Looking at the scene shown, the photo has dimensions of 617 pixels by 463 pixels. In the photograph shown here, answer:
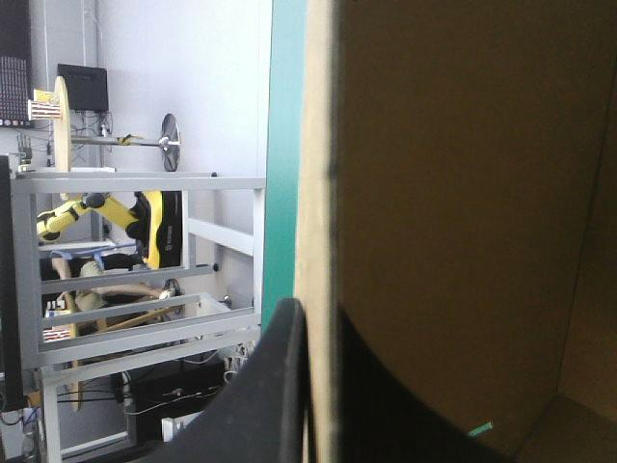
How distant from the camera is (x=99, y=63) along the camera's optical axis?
5184mm

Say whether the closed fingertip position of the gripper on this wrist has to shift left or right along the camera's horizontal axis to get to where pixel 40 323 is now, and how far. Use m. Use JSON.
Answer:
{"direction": "left", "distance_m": 0.875}

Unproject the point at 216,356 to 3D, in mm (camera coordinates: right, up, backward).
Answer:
(-401, -678, -2179)

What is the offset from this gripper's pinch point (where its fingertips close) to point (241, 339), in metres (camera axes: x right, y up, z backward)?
(-0.262, -0.511, -1.852)

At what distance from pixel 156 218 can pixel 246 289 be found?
1.185m

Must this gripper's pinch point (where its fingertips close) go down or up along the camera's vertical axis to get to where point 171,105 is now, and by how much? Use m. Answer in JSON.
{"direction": "up", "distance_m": 0.745}

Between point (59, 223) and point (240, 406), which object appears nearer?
point (240, 406)

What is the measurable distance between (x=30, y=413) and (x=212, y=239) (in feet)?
3.587

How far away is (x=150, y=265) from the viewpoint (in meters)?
3.340

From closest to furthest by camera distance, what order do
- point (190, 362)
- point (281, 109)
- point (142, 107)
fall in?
point (281, 109)
point (190, 362)
point (142, 107)

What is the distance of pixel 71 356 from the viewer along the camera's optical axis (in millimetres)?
1668

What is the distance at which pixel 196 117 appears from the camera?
2.953 metres

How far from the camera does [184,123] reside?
10.266 ft

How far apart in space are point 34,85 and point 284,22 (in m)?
5.291

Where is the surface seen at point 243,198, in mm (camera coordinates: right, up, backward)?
(-304, 47, -2366)

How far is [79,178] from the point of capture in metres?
1.564

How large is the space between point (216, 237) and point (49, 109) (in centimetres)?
143.7

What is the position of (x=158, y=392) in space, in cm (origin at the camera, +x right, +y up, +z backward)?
(-64.6, -81.7, -212.8)

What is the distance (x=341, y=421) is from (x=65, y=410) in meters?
3.086

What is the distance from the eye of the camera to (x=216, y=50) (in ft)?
8.653

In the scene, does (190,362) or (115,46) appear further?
(115,46)

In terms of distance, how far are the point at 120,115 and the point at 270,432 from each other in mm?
4984

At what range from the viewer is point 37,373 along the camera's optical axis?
65.54 inches

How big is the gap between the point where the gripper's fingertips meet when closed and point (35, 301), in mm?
1694

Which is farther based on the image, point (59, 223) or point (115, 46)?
point (115, 46)

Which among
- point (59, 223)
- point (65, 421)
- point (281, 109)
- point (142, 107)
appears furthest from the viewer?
point (142, 107)

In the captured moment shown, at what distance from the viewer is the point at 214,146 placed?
2.716 metres
